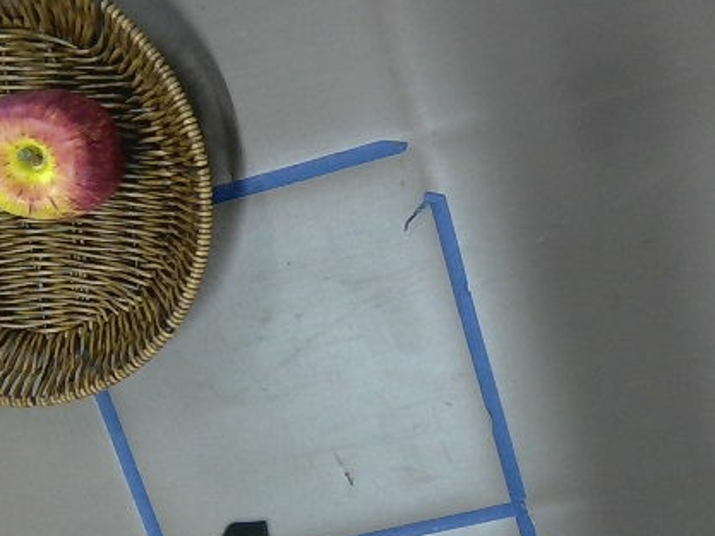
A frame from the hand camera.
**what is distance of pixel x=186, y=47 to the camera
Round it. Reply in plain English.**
46 cm from the camera.

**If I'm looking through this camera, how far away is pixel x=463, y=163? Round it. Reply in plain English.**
Maybe 45 cm.

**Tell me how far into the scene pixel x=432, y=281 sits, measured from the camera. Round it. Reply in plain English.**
About 46 cm.

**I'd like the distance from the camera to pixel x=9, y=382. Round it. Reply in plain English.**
Roughly 49 cm from the viewpoint.

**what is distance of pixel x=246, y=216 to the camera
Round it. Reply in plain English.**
Around 47 cm.

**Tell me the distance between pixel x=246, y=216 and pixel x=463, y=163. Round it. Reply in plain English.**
13 cm or so.

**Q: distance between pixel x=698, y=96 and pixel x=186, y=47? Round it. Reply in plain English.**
28 cm

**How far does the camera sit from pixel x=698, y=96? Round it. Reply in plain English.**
Estimated at 42 cm.

